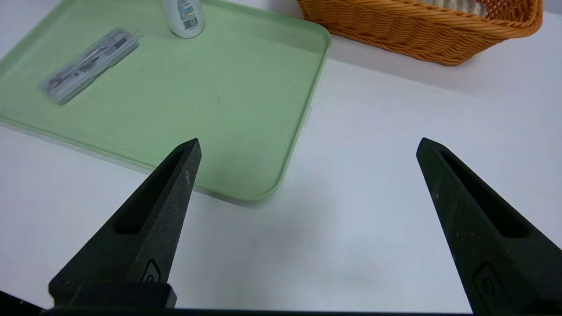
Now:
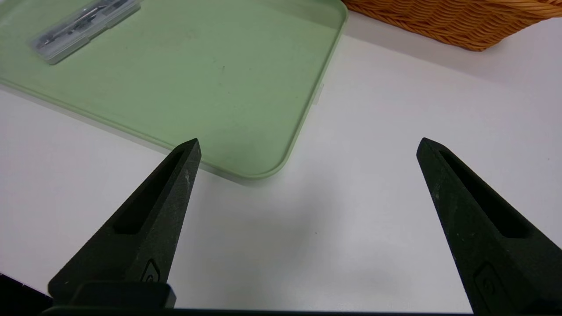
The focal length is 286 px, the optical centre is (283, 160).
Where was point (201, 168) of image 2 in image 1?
[203, 193]
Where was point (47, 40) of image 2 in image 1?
[56, 82]
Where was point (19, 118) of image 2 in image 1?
[35, 157]
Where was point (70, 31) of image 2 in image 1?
[76, 73]
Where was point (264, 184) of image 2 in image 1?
[262, 204]
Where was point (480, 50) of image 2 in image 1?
[455, 65]
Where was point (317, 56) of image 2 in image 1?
[304, 80]
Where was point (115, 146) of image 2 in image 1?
[123, 177]
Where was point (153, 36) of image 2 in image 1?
[151, 71]
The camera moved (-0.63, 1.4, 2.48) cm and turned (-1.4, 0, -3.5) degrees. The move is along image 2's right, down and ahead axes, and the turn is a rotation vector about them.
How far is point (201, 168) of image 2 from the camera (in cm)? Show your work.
Same point in image 1: (203, 193)
Lens distortion: small
Without the rotation = (203, 193) rotated by (1.4, 0, 3.5) degrees = (202, 181)
Disparity in y = 181 - 168 = 13 px
Pixels from centre = 181 - 160 = 21 px
Depth = (focal length * move down - pixels from centre * move ahead) / disparity = (286 * 1.4 - 21 * 2.48) / 13 = (400.4 - 52.08) / 13 = 348.32 / 13 = 26.8 cm
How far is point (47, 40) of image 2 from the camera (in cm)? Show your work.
Same point in image 1: (56, 82)
Lens distortion: small
Without the rotation = (56, 82) rotated by (1.4, 0, 3.5) degrees = (60, 61)
Disparity in y = 61 - 40 = 21 px
Pixels from centre = 61 - 160 = -99 px
Depth = (focal length * move down - pixels from centre * move ahead) / disparity = (286 * 1.4 - (-99) * 2.48) / 21 = (400.4 - (-245.52)) / 21 = 645.92 / 21 = 30.8 cm
